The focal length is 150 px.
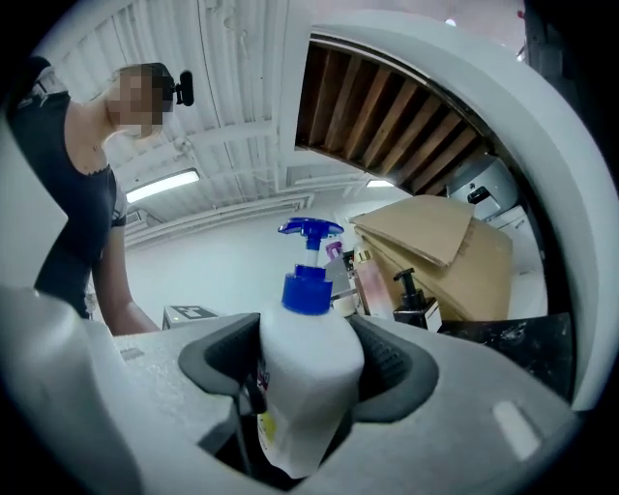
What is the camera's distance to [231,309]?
227.6 cm

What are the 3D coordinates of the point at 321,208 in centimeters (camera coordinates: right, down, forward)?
(30.7, -78.1, 302.6)

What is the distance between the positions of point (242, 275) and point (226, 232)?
0.91 metres

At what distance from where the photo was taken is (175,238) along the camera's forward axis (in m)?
2.50

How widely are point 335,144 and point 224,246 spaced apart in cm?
251.1

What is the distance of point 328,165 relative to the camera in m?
2.33

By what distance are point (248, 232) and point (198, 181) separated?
125.8cm

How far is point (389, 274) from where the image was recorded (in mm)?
339

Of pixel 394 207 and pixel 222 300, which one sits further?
pixel 222 300

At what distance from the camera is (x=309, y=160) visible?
6.358ft

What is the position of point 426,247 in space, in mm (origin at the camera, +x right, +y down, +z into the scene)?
(234, 3, 241)

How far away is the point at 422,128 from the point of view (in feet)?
3.33

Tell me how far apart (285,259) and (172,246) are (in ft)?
8.09

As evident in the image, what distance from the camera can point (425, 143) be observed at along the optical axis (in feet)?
3.91

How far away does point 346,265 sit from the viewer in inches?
35.55

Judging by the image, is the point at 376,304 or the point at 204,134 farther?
the point at 204,134

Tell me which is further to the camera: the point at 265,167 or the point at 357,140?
the point at 265,167

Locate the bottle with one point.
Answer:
(304,378)
